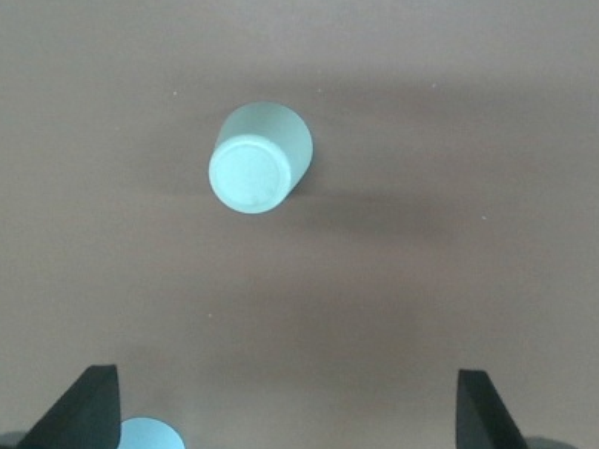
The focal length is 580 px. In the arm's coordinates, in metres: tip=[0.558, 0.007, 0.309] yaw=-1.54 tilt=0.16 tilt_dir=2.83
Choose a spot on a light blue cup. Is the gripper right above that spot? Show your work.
Light blue cup: pixel (260, 160)
Where the gripper would land: (334, 146)
Gap right in the image ≈ -0.047 m
Gap up in the image ≈ 0.008 m (as if seen from straight overhead; perspective puts the point's pixel below the landing spot)
Image right, in the arm's axes = (cos(yaw), sin(yaw)) = (cos(-1.54), sin(-1.54)) = (0.031, -1.000)
Image up, in the arm's axes = (-sin(yaw), cos(yaw)) = (1.000, 0.031)
Move = gap right × image right + gap up × image up = -0.047 × (0.031, -1.000) + 0.008 × (1.000, 0.031) = (0.007, 0.047) m
New position = tip + move = (0.558, 0.007) + (0.007, 0.047) = (0.565, 0.054) m
Length of the move = √(0.007² + 0.047²) = 0.048 m
Lined up (within 0.02 m)? 0.048 ≥ 0.02, so no
